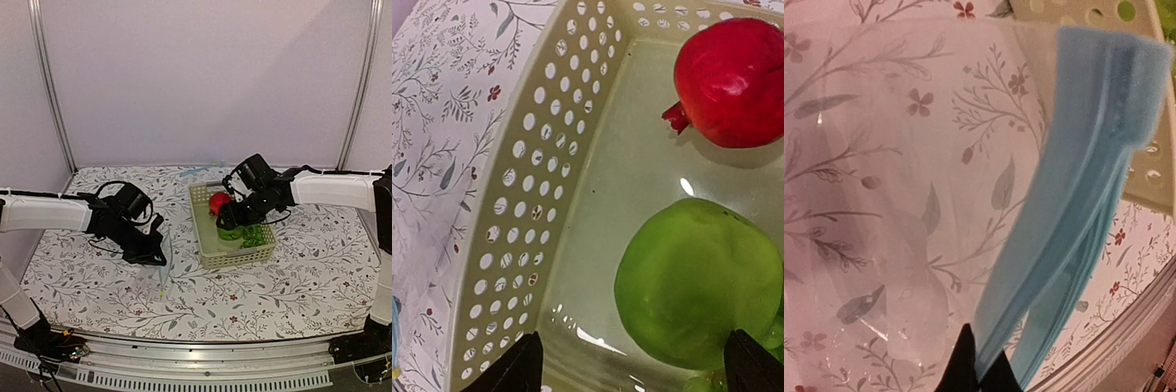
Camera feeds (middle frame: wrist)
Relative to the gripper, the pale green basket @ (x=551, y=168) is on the left.
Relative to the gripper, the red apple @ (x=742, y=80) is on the right.
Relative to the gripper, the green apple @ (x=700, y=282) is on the right.
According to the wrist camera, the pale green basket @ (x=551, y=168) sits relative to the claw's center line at 0.035 metres up.
